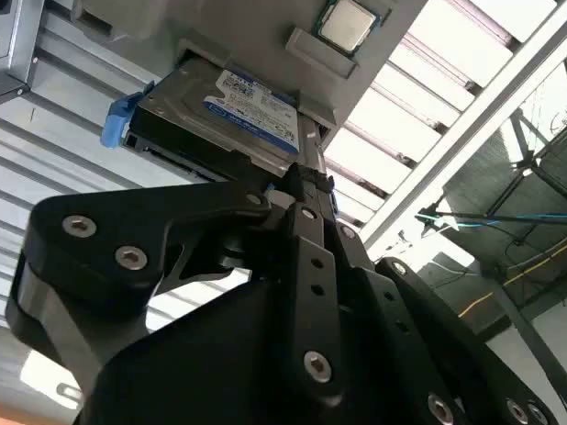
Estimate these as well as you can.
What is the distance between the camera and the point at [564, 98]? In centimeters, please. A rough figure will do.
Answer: I'd say 112 cm.
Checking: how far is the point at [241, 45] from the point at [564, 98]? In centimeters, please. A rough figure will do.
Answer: It comes to 125 cm.
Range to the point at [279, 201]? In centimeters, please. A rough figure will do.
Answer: Approximately 13 cm.
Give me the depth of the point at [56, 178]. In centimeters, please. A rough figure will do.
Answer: Depth: 35 cm.
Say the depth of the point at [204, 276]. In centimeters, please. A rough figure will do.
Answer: I'd say 12 cm.
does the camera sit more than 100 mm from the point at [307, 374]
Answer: No.
